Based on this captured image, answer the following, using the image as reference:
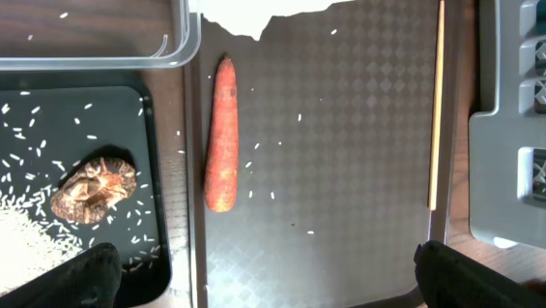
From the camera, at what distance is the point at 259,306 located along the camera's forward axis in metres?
0.331

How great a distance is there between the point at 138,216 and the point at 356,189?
0.223 metres

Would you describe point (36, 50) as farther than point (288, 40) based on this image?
No

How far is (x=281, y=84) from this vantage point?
0.304 meters

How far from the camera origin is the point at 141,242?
28.3 centimetres

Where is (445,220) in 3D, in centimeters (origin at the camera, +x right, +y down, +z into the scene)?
(21.6, 8.3, 39.3)

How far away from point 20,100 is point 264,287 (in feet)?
0.900

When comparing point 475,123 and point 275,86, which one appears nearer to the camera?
point 275,86

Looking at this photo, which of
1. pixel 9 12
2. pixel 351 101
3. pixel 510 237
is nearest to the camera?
pixel 9 12

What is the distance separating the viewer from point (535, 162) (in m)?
0.335

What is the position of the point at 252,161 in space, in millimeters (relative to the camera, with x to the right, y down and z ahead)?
(-20, 7, 306)

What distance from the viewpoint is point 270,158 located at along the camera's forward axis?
311 mm

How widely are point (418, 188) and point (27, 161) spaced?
0.393 m

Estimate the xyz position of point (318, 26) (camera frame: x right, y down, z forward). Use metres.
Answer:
(0.045, -0.126, 0.308)

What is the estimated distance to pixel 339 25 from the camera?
1.032 ft

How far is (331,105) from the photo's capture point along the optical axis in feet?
1.064

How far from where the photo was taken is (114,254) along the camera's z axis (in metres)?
0.095

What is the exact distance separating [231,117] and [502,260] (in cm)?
43.7

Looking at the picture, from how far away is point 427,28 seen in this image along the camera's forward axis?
1.142ft

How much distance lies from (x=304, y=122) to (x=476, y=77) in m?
0.234

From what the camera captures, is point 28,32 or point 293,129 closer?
point 28,32

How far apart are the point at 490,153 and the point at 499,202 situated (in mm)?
59

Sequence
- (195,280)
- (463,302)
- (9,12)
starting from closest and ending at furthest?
(463,302), (9,12), (195,280)
